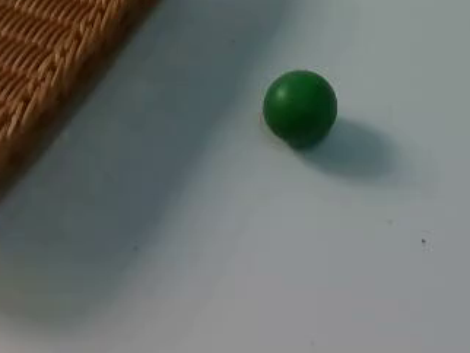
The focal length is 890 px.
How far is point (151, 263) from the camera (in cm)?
47.6
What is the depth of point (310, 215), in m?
0.502
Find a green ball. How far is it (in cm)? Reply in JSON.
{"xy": [299, 104], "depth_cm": 51.6}
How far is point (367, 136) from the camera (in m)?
0.545
